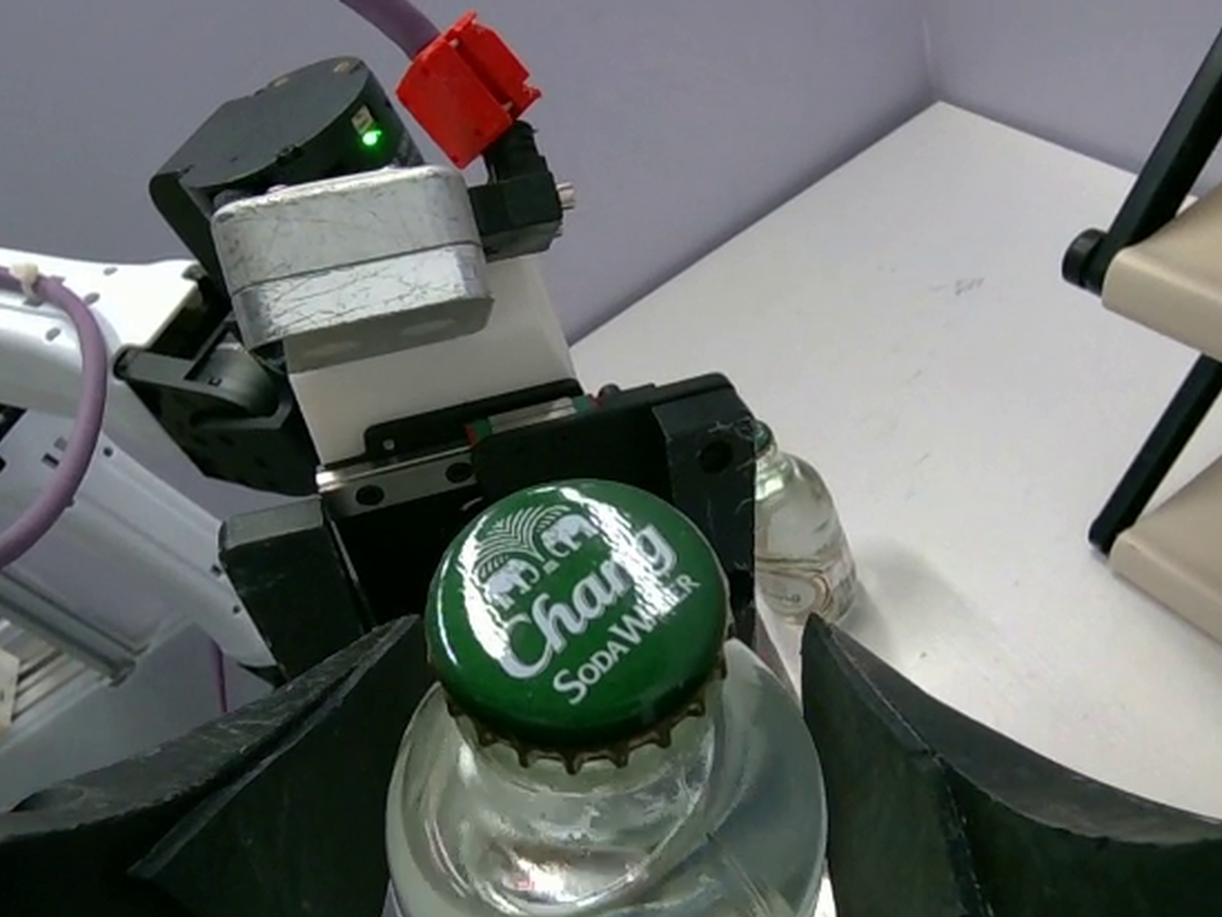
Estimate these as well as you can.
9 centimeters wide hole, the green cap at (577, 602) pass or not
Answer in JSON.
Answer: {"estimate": true}
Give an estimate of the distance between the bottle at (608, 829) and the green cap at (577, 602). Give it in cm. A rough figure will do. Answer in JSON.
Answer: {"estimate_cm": 3}
